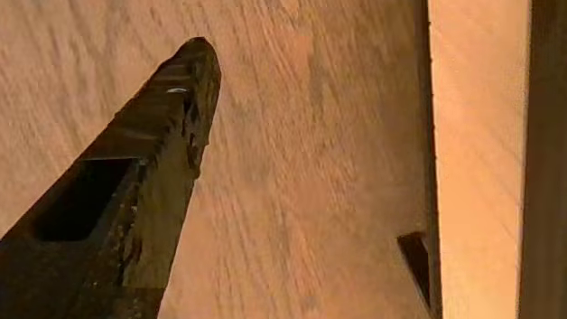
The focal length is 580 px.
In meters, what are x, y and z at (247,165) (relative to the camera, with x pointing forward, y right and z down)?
(0.474, -0.026, 0.004)

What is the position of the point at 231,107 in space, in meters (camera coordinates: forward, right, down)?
(0.445, -0.037, -0.040)

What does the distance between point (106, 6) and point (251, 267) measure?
0.250 metres

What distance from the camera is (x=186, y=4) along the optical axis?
39.9cm

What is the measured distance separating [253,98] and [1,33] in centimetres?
16.4

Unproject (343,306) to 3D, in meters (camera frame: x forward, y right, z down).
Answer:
(0.572, 0.060, 0.140)

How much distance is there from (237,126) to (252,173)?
0.145 ft

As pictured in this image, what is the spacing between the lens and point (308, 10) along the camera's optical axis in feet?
1.359

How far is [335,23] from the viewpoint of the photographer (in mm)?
422

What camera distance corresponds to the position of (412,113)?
471mm

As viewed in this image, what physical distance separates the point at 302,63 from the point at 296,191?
114mm

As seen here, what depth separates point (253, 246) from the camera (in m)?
0.517

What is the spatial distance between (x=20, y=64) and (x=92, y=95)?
4.7cm

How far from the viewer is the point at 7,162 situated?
0.440m

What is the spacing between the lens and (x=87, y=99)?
425 mm

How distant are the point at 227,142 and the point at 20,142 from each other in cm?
13.7

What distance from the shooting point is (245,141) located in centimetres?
46.2

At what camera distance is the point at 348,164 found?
48.8cm
